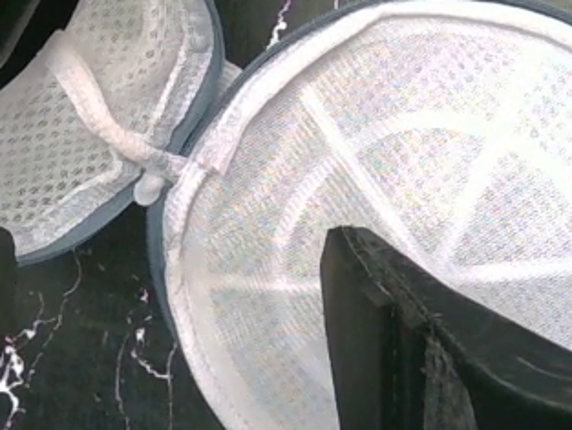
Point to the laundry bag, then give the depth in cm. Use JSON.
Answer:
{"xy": [457, 180], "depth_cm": 23.1}

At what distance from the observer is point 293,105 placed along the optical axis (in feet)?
0.78

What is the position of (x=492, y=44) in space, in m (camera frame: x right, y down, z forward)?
(0.058, -0.049, 0.228)

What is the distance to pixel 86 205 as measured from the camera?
226mm

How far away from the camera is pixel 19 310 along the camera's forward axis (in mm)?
288

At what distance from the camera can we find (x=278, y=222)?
23.9cm

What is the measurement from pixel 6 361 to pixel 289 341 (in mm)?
119

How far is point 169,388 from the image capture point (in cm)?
27.5

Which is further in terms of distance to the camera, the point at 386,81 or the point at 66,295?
the point at 66,295

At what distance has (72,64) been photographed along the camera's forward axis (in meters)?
0.21

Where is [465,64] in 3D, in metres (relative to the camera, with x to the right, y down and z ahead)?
(0.051, -0.043, 0.230)

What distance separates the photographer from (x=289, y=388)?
9.49 inches

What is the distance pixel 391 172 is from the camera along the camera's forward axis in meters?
0.23

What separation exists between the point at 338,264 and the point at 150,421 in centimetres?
17.0

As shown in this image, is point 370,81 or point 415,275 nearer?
point 415,275

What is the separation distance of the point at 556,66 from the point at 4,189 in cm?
15.9

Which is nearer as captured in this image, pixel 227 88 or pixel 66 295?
pixel 227 88
